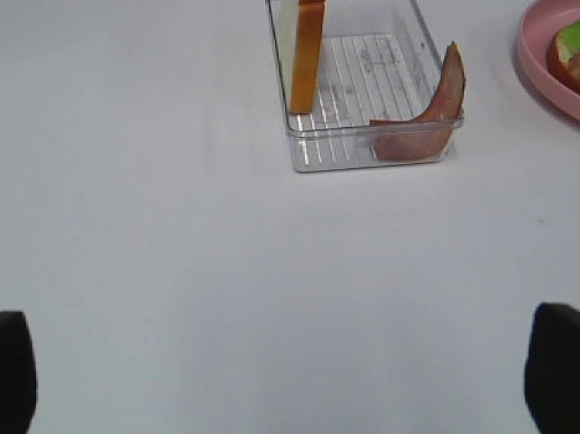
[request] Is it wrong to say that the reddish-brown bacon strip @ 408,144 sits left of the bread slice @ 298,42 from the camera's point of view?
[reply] yes
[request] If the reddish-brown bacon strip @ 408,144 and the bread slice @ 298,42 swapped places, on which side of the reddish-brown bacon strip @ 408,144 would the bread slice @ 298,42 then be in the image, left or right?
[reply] right
